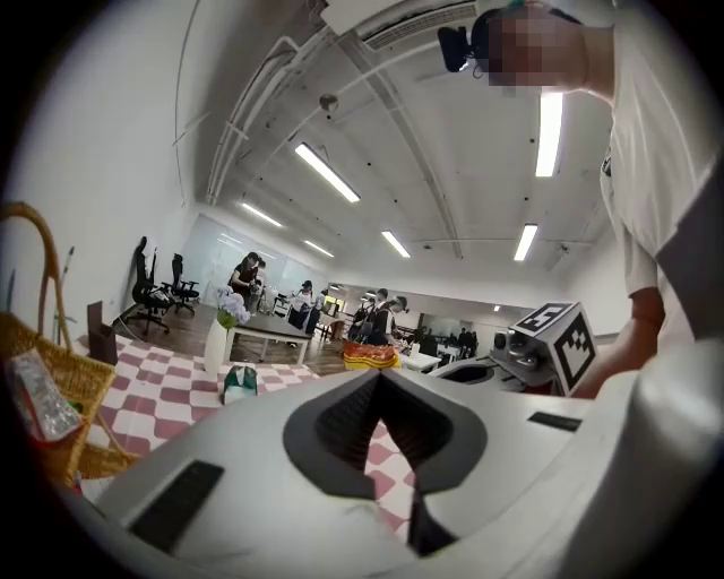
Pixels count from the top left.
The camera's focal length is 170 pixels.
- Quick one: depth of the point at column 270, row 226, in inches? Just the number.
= 177.3
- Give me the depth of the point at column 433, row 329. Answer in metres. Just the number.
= 4.877
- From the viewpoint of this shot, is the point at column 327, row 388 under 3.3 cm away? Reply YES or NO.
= NO
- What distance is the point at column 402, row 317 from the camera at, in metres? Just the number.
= 5.298
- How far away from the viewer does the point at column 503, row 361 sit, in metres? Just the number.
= 0.149
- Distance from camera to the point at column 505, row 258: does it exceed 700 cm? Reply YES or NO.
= NO
